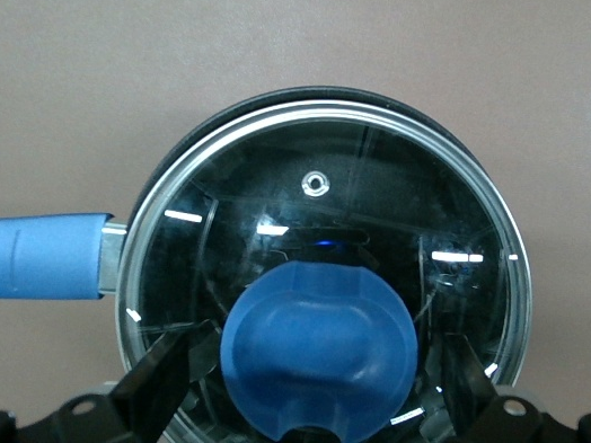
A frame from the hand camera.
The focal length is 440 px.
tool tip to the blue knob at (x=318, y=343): 3.8 cm
